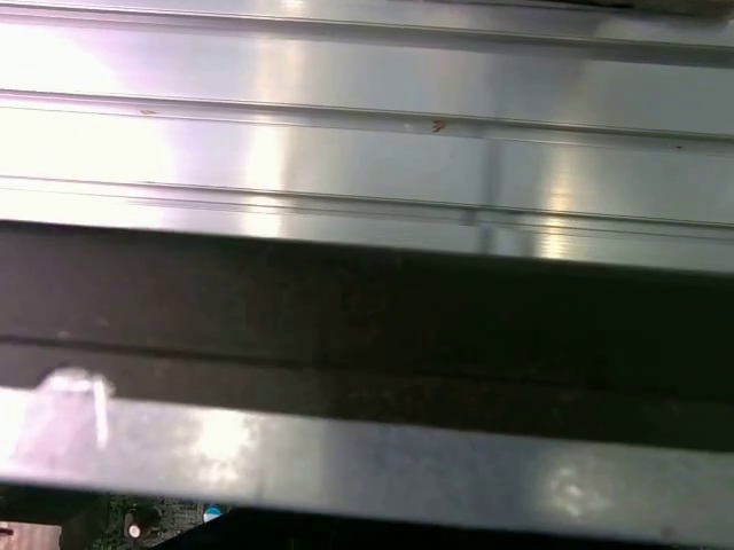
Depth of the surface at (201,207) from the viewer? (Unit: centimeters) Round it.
It's roughly 21 cm from the lens.

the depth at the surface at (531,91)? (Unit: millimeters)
Its depth is about 207 mm.

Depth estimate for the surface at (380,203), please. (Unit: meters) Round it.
About 0.21 m from the camera.

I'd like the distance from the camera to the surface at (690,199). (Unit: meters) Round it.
I'd say 0.21 m.

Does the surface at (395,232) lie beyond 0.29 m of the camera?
No

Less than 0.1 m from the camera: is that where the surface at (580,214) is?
No

